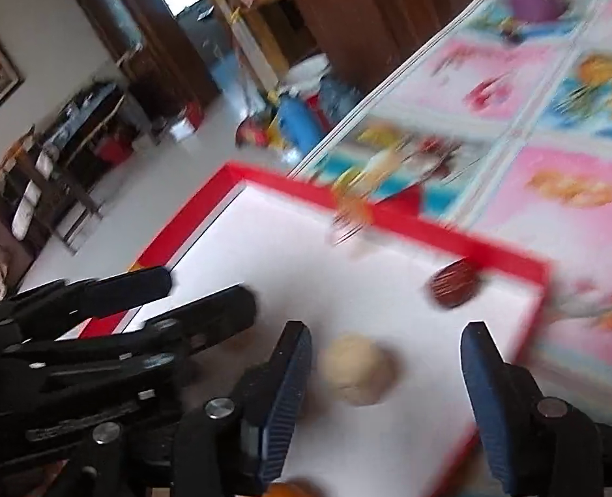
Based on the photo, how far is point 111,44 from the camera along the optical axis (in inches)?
152.29

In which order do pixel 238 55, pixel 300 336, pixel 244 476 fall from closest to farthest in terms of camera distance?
pixel 244 476 < pixel 300 336 < pixel 238 55

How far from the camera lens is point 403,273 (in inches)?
8.29

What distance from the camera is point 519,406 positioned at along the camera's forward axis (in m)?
0.07

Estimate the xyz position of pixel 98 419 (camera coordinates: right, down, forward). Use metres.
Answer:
(-0.060, 0.047, 0.094)

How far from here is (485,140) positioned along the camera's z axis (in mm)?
254

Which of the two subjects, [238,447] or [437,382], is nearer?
[238,447]

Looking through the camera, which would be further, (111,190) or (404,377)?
(111,190)

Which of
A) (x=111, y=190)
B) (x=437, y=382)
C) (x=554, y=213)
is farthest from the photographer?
(x=111, y=190)

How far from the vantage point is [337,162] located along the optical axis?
0.31 metres

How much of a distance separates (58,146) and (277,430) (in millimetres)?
3659

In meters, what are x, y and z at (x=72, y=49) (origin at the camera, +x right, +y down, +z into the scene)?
(-2.925, -2.235, 3.768)

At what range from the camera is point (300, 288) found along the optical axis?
239 millimetres

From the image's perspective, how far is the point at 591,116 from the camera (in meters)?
0.21

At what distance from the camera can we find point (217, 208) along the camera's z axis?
32.7cm

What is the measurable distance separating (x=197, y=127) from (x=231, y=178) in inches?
122.34

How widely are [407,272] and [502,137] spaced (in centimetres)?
12.7

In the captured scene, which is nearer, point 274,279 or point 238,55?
point 274,279

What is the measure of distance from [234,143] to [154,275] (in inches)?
95.97

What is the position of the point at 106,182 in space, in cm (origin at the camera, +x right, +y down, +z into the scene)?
(-201.6, -61.0, 361.9)

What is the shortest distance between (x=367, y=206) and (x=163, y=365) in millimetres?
147

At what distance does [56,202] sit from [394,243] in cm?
377.0

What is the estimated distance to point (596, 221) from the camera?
6.70 inches
